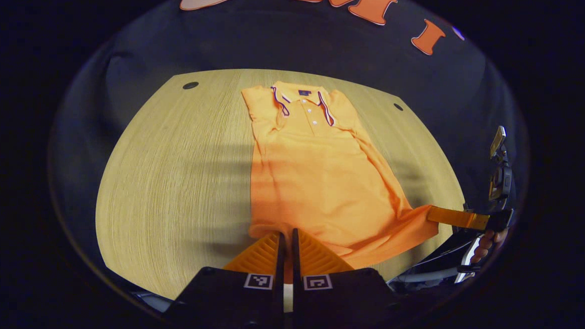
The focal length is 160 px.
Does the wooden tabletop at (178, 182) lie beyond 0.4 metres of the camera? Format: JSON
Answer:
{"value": false}
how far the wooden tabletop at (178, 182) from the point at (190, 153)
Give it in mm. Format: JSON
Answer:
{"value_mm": 72}
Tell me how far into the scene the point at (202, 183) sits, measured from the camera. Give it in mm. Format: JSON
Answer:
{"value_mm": 235}
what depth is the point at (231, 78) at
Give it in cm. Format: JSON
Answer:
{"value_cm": 44.8}
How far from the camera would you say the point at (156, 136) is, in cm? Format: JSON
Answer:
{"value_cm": 26.6}
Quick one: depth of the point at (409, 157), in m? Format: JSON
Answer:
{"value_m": 0.389}
